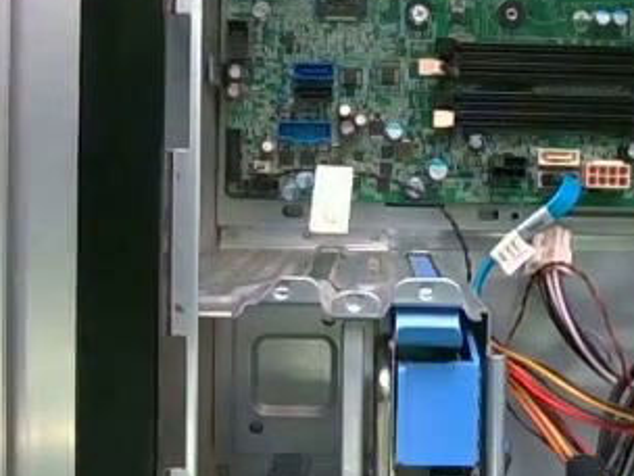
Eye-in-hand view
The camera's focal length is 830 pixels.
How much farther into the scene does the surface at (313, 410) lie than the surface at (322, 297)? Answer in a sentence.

The surface at (313, 410) is 0.160m farther back.

